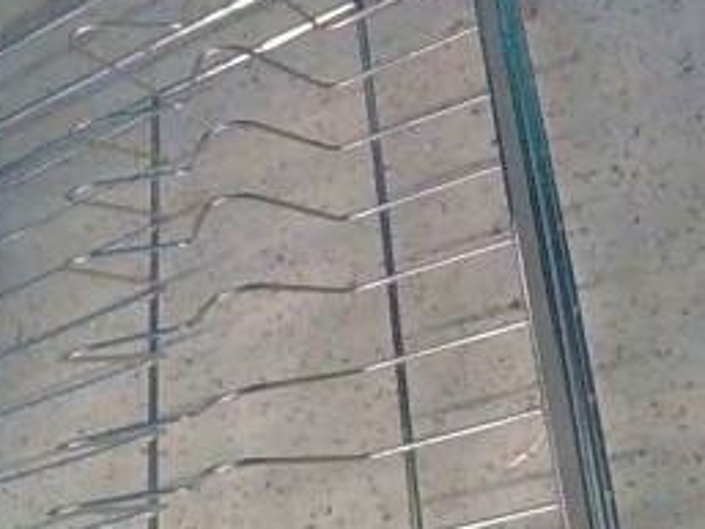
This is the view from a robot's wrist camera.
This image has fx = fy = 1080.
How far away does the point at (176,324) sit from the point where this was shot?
17.9 inches
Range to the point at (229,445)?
16.7 inches
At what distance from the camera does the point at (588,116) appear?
15.4 inches
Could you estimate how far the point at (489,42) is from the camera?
11.5 inches
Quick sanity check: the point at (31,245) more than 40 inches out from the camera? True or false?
false
